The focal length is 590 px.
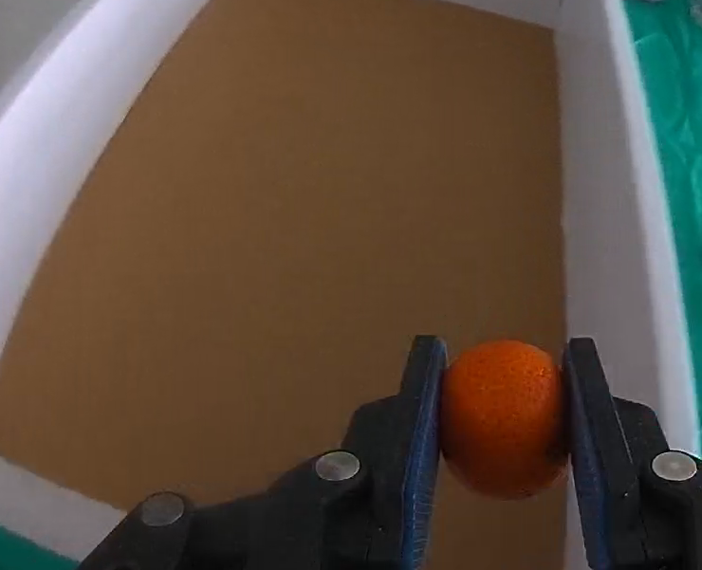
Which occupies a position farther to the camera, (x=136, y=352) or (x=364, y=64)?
(x=364, y=64)

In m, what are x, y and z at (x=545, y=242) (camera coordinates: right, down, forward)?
(0.119, -0.025, 0.345)

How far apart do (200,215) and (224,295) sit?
5.3 cm

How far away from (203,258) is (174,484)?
0.121 meters

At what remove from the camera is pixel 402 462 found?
0.090 m

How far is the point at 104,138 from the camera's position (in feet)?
1.101

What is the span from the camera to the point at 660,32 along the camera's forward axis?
0.500m

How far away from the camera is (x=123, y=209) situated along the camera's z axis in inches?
12.75

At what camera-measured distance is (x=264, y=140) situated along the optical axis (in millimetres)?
361

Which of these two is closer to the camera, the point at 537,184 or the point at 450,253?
the point at 450,253

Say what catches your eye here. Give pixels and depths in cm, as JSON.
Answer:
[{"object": "white-walled box", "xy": [625, 184], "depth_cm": 25.8}]

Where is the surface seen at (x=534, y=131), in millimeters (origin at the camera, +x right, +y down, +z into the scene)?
(129, -109, 391)

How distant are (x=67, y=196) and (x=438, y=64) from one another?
28.0 centimetres

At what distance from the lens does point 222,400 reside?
0.278 metres

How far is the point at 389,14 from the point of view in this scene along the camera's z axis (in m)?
0.441

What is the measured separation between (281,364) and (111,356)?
0.088 m

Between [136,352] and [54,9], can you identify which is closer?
[136,352]

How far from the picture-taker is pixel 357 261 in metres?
0.324
